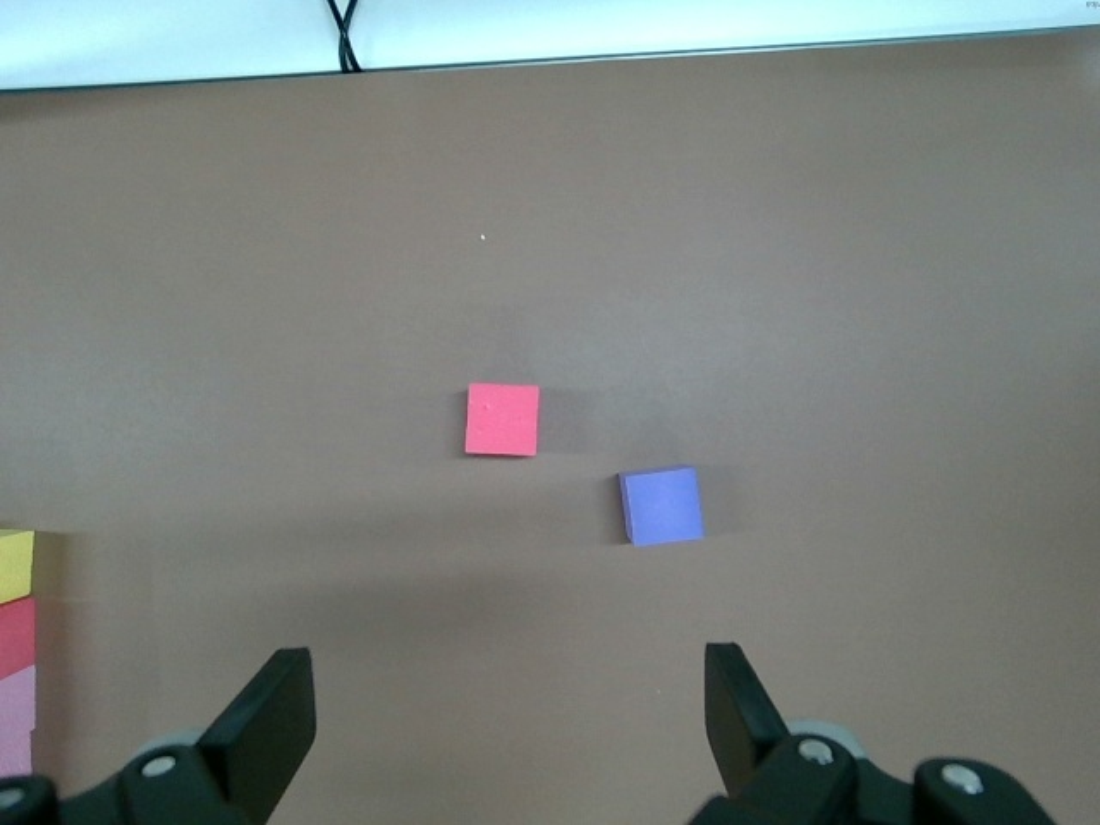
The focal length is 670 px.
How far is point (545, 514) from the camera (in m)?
0.616
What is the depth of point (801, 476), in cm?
61.8
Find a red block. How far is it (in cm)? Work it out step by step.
Position in the image: (502, 421)
Opposite edges: (466, 420), (538, 420)
Span in the image = 538 − 466 = 72 px
True span ≈ 6.0 cm
Depth = focal length × true span / span in the image = 670 × 6.0 / 72 = 55.8 cm
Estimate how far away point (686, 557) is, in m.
0.616
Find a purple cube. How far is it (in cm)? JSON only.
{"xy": [660, 506], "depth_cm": 55.8}
